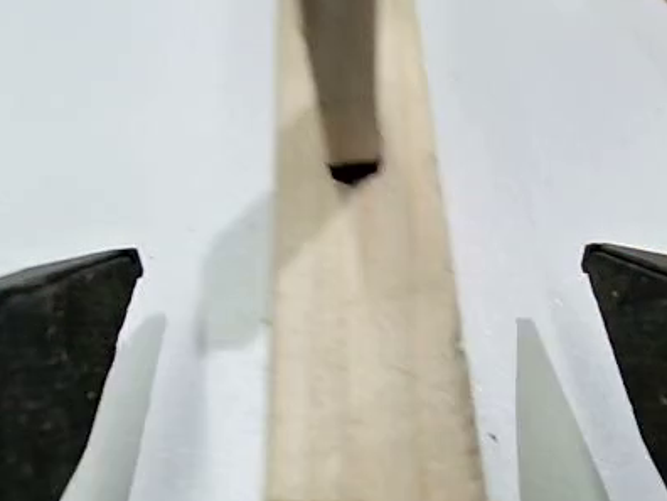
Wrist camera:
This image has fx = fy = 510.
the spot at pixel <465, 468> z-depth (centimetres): 9
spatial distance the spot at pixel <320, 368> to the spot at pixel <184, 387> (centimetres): 3
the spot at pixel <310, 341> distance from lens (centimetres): 10
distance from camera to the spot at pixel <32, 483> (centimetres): 7
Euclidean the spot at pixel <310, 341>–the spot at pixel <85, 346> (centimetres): 4
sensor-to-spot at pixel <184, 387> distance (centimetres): 11
